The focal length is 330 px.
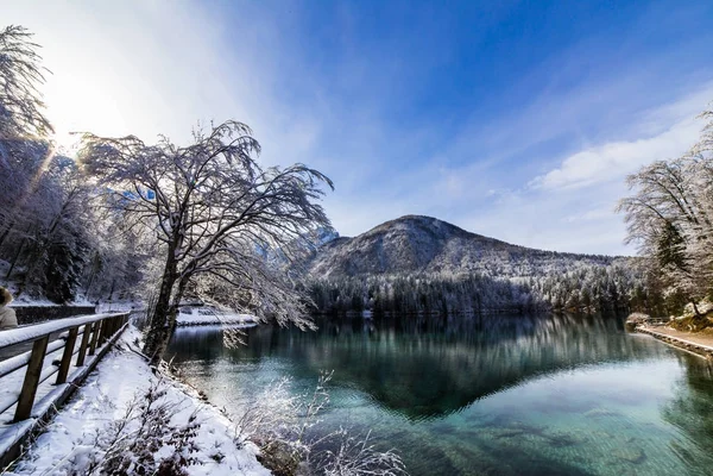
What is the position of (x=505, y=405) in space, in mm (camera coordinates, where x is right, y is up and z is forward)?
(7093, -7941, 15555)

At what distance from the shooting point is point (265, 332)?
4881 cm

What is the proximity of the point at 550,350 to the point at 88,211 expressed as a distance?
3525cm

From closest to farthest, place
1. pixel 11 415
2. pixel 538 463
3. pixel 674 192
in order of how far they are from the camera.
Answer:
pixel 11 415
pixel 538 463
pixel 674 192

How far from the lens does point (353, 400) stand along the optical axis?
1634 cm

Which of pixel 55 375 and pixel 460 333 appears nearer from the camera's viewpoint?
pixel 55 375

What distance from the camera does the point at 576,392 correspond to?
55.9 ft

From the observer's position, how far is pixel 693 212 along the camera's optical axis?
77.7ft

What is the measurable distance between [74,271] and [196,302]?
30.5 metres

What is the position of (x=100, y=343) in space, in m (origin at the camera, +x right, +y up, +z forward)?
(-7.83, -3.22, 10.00)

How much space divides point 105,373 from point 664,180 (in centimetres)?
3425

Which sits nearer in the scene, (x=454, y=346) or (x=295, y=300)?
(x=295, y=300)

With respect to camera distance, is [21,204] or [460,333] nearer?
[21,204]

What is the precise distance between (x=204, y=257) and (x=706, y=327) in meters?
35.0

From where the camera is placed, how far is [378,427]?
42.1 feet

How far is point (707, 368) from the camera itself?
58.5 ft

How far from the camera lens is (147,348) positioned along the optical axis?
34.9 ft

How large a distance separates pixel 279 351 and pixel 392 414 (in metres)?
19.0

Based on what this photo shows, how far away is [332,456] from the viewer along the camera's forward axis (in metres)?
9.47

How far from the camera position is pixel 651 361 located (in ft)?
71.5

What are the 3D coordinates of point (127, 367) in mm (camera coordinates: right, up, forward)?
(-6268, -3533, 8961)

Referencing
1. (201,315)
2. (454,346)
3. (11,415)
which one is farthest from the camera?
(201,315)

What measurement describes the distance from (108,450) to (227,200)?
24.2ft
